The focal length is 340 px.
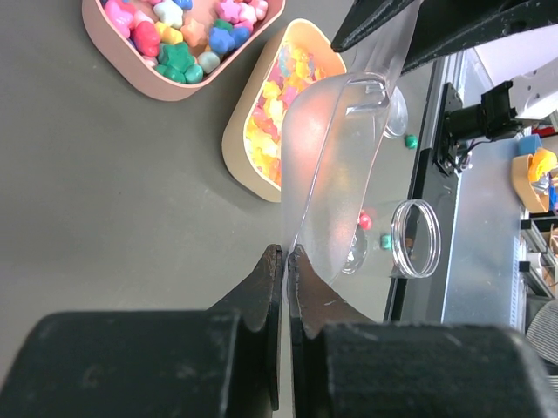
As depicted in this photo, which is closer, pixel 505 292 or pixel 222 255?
pixel 222 255

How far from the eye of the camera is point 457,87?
0.72 m

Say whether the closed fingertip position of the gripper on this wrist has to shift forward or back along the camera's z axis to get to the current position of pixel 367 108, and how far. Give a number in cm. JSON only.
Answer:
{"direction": "forward", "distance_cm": 2.0}

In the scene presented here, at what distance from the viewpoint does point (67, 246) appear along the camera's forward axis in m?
0.23

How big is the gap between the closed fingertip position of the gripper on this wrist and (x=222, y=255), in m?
0.17

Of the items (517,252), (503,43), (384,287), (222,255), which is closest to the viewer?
(222,255)

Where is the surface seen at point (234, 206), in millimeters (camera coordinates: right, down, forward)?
(-46, -3, 321)

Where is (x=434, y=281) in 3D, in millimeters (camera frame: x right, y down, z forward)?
(253, 121, 568)

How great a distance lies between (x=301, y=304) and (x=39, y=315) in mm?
211

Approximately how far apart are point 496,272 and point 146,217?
0.80 metres

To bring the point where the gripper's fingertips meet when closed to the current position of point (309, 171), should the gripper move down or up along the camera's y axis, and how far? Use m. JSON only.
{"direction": "up", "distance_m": 0.036}

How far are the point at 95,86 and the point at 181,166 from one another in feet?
0.28

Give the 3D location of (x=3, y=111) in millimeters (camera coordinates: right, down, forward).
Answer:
(-176, -62, 212)

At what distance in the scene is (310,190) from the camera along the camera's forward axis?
14.7 centimetres

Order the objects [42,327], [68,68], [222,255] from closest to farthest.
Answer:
[42,327] → [68,68] → [222,255]

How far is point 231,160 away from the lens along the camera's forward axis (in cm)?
30.4

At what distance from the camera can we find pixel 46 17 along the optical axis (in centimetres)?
23.3

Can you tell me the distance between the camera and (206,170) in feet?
1.00

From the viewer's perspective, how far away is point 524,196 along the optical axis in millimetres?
910

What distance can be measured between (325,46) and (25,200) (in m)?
0.32

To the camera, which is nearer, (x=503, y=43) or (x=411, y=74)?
(x=411, y=74)

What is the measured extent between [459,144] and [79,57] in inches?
25.07

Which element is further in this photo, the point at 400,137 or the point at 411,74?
the point at 411,74

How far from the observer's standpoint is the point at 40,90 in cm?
22.6

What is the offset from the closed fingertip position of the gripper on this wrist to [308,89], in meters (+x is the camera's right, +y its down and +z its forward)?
(0.011, -0.076, 0.011)

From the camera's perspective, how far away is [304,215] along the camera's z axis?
14.7 cm

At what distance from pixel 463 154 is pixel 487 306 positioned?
0.33m
